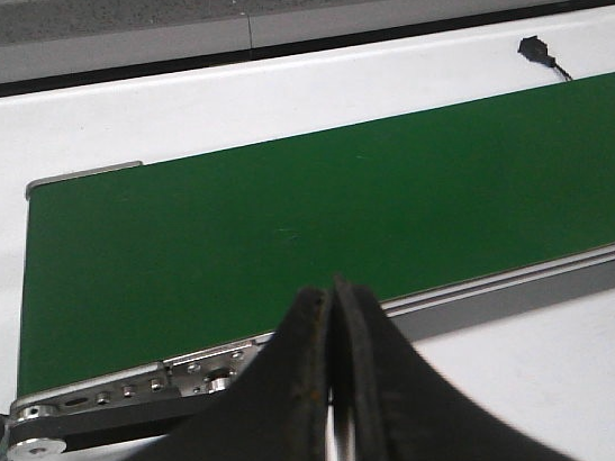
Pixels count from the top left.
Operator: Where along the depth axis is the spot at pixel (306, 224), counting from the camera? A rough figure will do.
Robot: 36 centimetres
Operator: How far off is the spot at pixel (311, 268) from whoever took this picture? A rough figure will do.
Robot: 34 centimetres
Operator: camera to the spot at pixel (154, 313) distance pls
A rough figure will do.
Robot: 33 centimetres
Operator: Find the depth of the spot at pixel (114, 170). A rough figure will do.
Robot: 39 centimetres
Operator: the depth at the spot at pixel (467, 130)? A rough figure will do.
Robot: 41 centimetres
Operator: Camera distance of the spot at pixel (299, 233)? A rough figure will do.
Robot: 36 centimetres
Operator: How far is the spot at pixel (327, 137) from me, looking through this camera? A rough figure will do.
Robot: 41 centimetres
